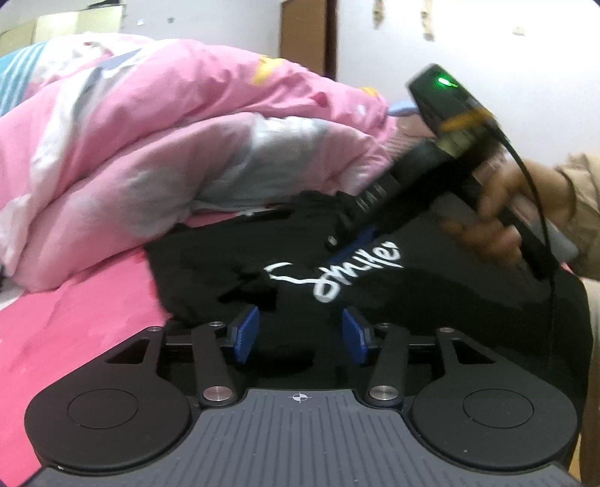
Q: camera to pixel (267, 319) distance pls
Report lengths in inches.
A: 8.5
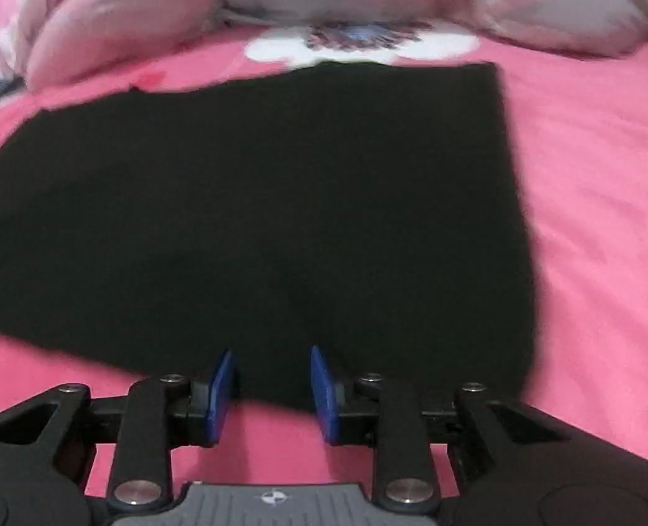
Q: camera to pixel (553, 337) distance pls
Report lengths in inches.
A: 6.1
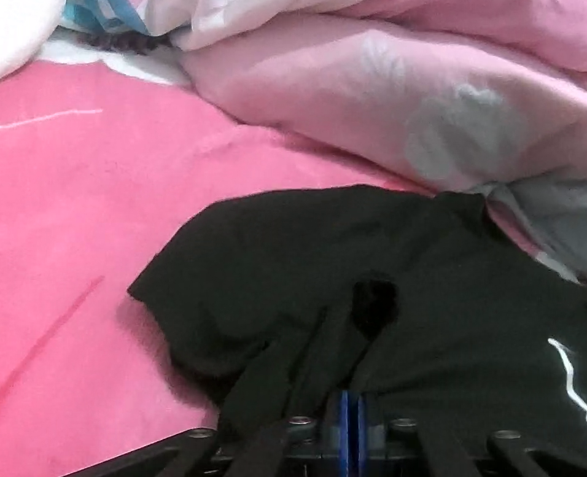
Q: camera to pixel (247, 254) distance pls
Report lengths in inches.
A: 6.9
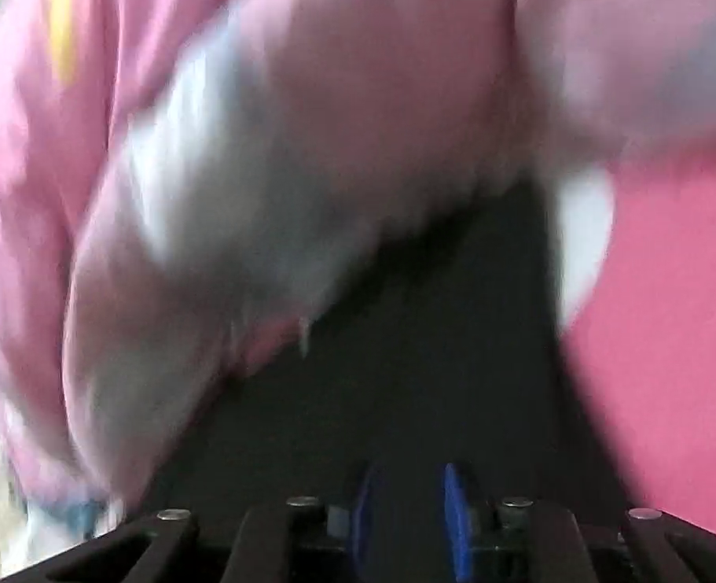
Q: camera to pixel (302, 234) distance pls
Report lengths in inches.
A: 12.3
